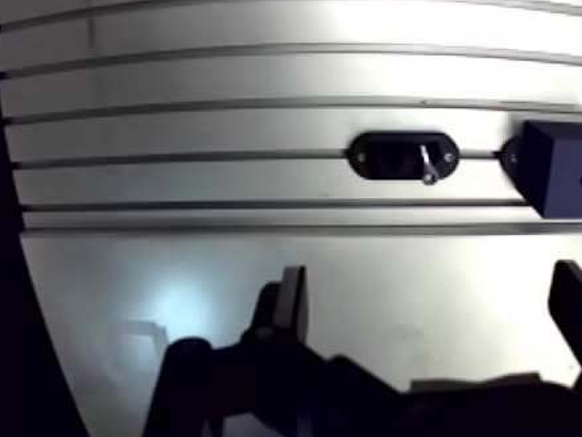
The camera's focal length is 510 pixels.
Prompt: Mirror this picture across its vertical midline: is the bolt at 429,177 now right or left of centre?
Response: left

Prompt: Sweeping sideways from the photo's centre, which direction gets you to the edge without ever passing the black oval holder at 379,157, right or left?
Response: left

